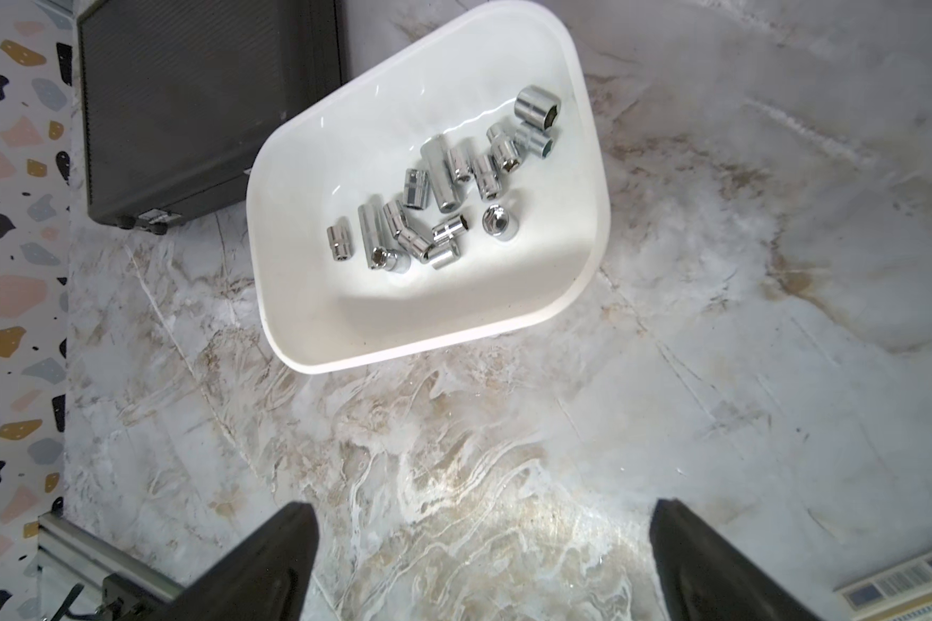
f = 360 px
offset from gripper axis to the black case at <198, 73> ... Left by 0.242 metres, up by 0.124 metres
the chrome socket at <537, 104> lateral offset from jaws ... Right by 0.031 metres
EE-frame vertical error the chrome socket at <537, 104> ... Up by 0.099 metres
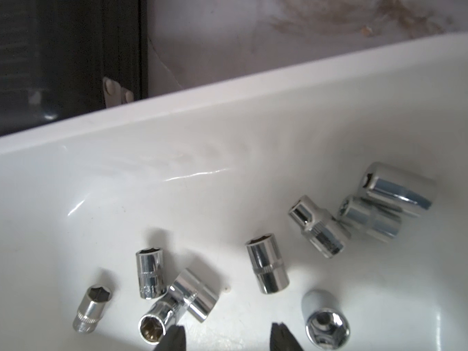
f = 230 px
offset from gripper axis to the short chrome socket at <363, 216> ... Right by 0.063 metres, up by 0.034 metres
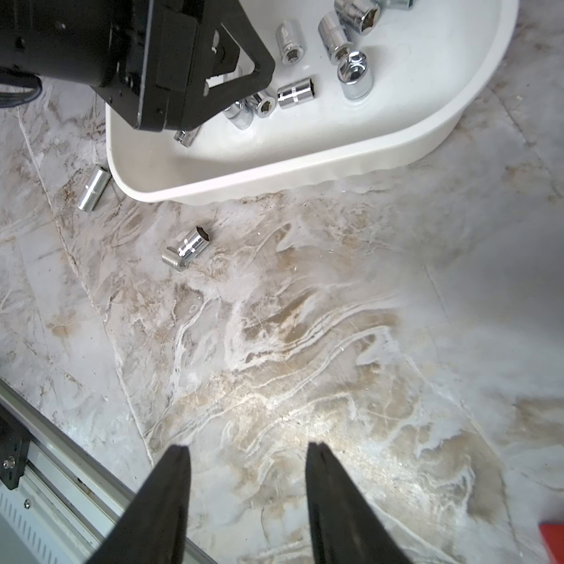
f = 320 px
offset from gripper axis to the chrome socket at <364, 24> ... Right by 0.073 metres, up by 0.135 metres
